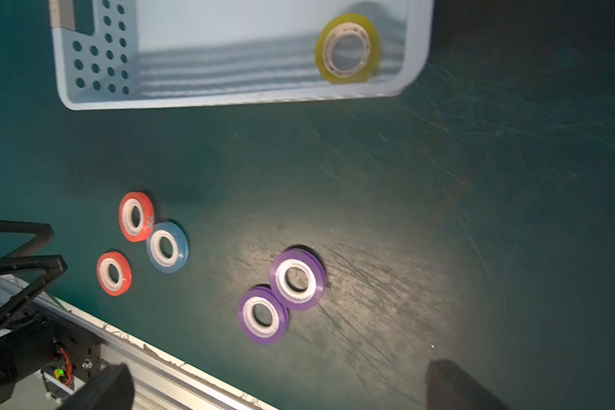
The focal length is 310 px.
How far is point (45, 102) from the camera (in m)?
0.410
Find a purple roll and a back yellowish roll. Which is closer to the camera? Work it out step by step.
Purple roll: pixel (295, 258), depth ≈ 29.0 cm
Back yellowish roll: pixel (352, 25), depth ≈ 23.2 cm
Depths: 23.2 < 29.0
Closer to the camera: back yellowish roll
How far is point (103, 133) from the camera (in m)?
0.376
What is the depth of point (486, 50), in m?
0.217
